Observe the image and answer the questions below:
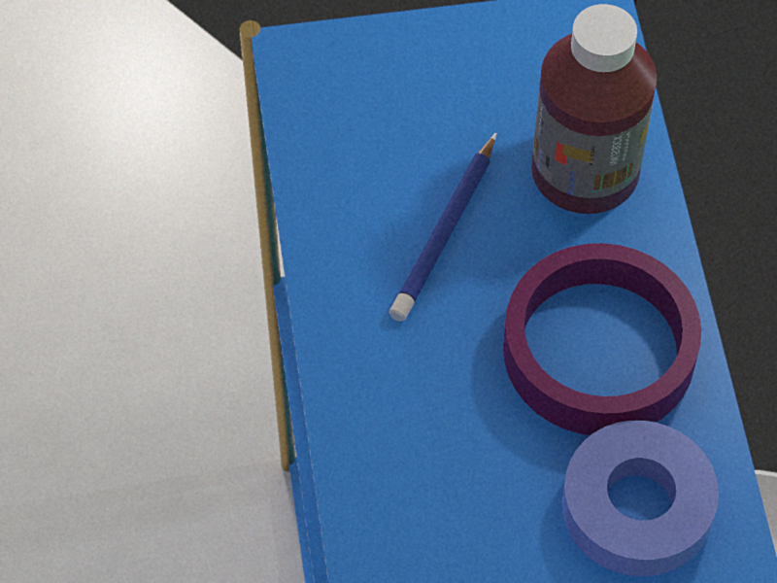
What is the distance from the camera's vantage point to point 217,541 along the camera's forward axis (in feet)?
5.196

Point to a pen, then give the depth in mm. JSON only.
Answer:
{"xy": [442, 232], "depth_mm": 1085}

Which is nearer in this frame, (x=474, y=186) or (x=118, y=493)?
(x=474, y=186)

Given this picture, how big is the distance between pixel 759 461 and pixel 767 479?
2.974ft

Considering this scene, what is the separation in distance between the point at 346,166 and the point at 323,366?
0.118m

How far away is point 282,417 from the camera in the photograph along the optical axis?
1537 mm

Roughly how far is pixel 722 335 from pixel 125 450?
3.586ft

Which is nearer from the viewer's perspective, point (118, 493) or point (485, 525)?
point (485, 525)

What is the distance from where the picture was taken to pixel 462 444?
1.034 m

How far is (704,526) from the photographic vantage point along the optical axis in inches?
39.04

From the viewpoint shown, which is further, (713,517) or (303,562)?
(303,562)

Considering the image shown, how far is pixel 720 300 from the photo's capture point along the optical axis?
2.565 metres

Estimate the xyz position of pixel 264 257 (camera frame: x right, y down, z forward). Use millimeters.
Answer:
(-77, -22, 1352)

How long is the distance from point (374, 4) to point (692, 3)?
410 millimetres

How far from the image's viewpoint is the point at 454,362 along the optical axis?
3.467 ft

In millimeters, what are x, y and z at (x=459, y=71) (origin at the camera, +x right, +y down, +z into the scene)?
(38, -116, 1146)

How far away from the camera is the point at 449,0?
9.167 feet

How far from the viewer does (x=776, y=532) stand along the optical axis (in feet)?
5.178
